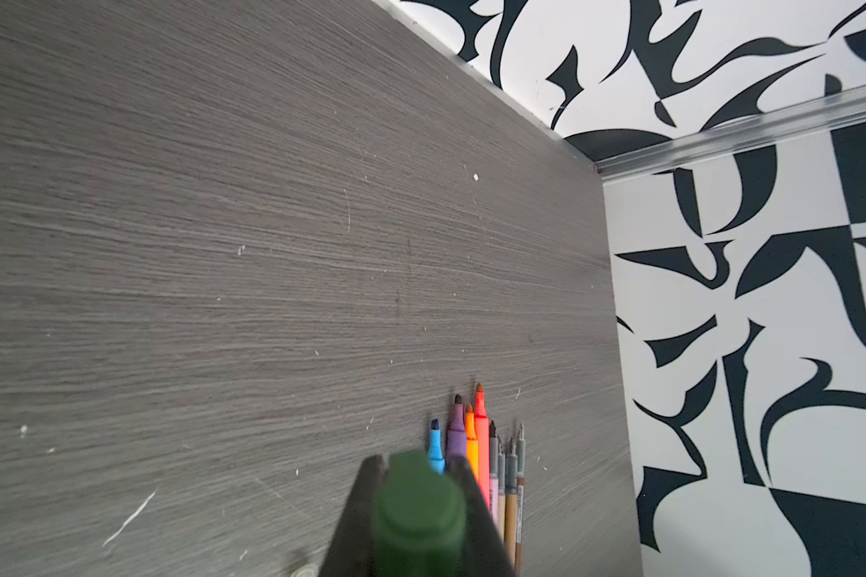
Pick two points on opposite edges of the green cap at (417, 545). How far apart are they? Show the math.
Actual size ≈ 1.4 cm
Edge pixels: (374, 545), (462, 545)
Size in the image = 462 - 374 = 88 px
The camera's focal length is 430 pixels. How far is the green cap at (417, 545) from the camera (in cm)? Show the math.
Depth = focal length · actual size / size in the image = 430 · 1.4 / 88 = 6.8 cm
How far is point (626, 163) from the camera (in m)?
0.756
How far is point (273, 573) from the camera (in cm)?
23.0
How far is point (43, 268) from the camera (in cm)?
17.9
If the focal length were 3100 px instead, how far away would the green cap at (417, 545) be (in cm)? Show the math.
Depth = focal length · actual size / size in the image = 3100 · 1.4 / 88 = 49.3 cm
